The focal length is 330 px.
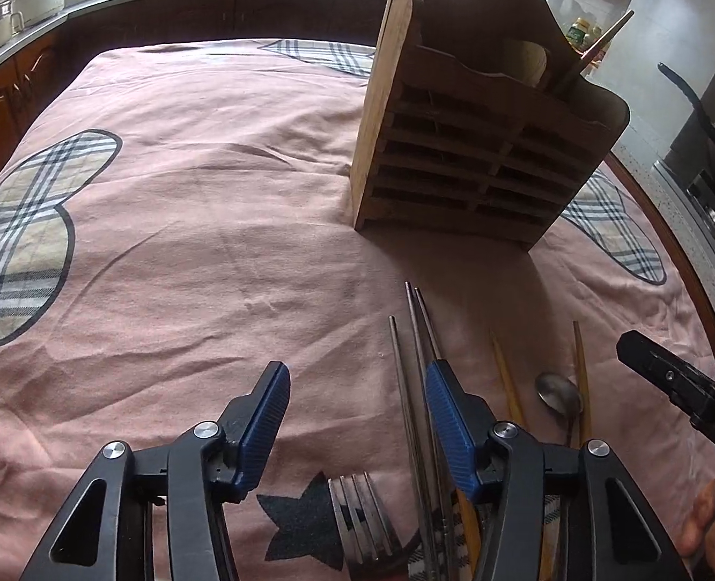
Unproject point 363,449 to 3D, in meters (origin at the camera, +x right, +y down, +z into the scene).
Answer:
(0.003, 0.069, 0.132)

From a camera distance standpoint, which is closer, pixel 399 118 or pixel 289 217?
pixel 399 118

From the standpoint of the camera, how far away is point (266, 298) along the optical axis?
0.161 metres

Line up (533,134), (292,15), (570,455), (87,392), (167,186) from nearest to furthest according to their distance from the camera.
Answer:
(570,455) → (87,392) → (533,134) → (167,186) → (292,15)

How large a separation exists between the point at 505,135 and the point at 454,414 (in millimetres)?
141

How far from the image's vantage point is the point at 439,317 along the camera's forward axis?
0.585 feet

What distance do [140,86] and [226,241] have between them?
0.275 m

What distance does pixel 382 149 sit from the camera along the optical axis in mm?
157

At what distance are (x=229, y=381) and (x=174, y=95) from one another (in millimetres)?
293

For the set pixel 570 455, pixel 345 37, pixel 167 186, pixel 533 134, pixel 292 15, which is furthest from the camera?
pixel 345 37

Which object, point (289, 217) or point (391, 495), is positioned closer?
point (391, 495)

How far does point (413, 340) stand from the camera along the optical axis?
0.168 metres

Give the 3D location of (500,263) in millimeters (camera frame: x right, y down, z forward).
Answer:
(99, -18, 215)

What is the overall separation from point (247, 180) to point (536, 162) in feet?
0.599

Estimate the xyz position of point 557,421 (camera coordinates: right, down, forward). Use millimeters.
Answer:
(116, 77, 155)

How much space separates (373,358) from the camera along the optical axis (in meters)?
0.157

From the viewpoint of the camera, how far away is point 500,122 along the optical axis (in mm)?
141

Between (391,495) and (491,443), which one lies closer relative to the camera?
(491,443)

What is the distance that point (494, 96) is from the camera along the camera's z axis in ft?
0.423

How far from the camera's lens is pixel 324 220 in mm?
199

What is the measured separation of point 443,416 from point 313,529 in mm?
74

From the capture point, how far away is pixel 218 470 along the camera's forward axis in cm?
6.7

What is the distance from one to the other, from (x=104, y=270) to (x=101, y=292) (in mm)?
14
